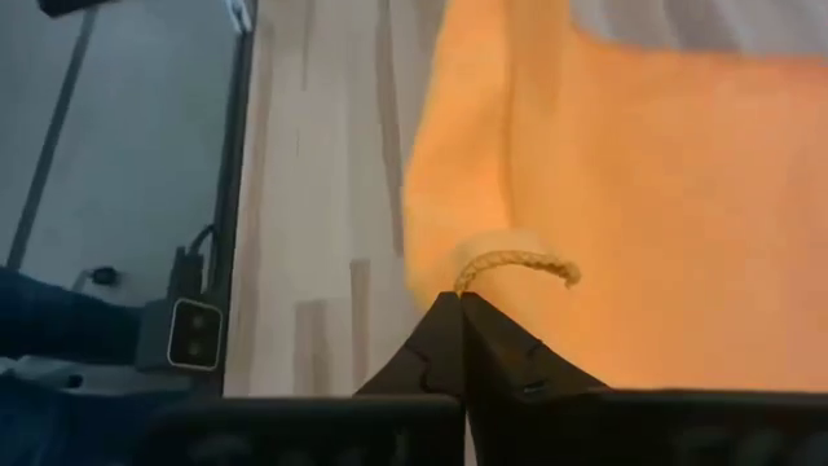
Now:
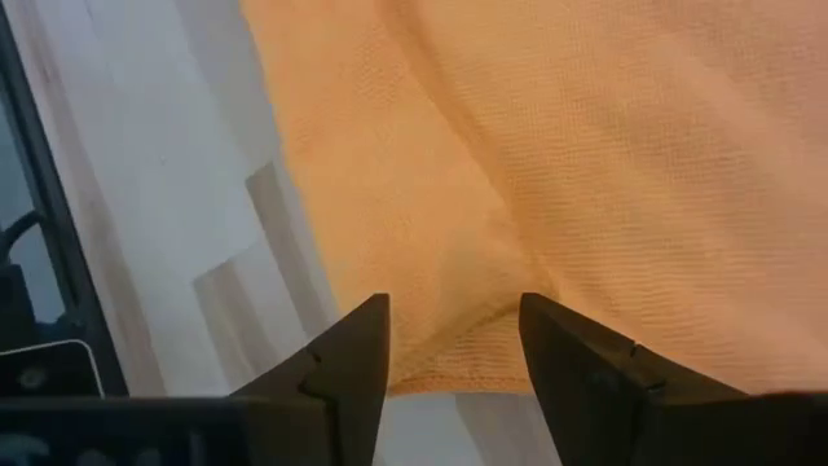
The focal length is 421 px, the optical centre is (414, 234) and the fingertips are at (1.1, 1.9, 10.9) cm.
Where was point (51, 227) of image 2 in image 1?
[219, 238]
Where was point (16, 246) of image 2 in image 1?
[202, 246]
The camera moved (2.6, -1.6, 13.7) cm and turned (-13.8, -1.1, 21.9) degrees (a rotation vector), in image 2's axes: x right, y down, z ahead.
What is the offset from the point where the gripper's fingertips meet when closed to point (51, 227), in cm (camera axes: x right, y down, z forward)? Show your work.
In image 1: (219, 238)
Lens distortion: small
With the camera's turn undone = (219, 238) rotated by (13.8, 1.1, -21.9) degrees = (224, 210)
Disparity in x = 224 - 51 = 173 px
Pixels from centre = 224 - 414 = -190 px
Depth = (focal length * move right - pixels from centre * move ahead) / disparity = (421 * 2.6 - (-190) * 13.7) / 173 = (1094.6 - (-2603)) / 173 = 3697.6 / 173 = 21.4 cm
Right of the camera: about -18.8 cm
Down from the camera: about -0.4 cm
Offset = (right, down, depth) - fingertips = (-18.8, -0.4, 21.4) - (1.1, 1.9, 10.9) = (-19.9, -2.3, 10.5) cm
Would closing now pinch that exact spot? no
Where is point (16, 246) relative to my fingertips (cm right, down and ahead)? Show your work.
In image 1: (202, 246)
Lens distortion: small
With the camera's turn undone = (202, 246) rotated by (13.8, 1.1, -21.9) degrees = (212, 223)
Disparity in x = 212 - 16 = 196 px
Pixels from centre = 212 - 414 = -202 px
Depth = (focal length * move right - pixels from centre * move ahead) / disparity = (421 * 2.6 - (-202) * 13.7) / 196 = (1094.6 - (-2767.4)) / 196 = 3862 / 196 = 19.7 cm
Right of the camera: about -18.9 cm
Down from the camera: about 0.6 cm
Offset = (right, down, depth) - fingertips = (-18.9, 0.6, 19.7) - (1.1, 1.9, 10.9) = (-20.0, -1.3, 8.8) cm
Would closing now pinch that exact spot? no
